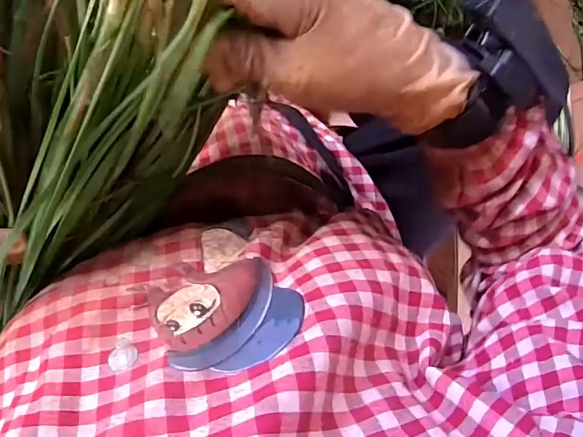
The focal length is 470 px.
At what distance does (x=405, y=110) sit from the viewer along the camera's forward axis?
8.16 inches

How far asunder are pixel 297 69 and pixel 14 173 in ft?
0.510

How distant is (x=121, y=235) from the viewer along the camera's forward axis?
0.868 ft

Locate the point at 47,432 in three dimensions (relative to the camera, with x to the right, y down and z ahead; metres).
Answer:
(-0.093, 0.095, 0.165)

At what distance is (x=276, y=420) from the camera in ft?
0.506

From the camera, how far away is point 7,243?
208 mm

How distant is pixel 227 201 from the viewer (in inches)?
12.23

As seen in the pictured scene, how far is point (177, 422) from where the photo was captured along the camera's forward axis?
0.164 m

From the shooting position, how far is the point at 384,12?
195mm

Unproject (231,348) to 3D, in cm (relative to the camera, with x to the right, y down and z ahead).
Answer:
(-2.3, 5.5, 19.6)

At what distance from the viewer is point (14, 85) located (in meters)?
0.199

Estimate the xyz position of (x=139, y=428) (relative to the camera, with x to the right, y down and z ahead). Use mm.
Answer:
(-51, 82, 161)

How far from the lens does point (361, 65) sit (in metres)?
0.191
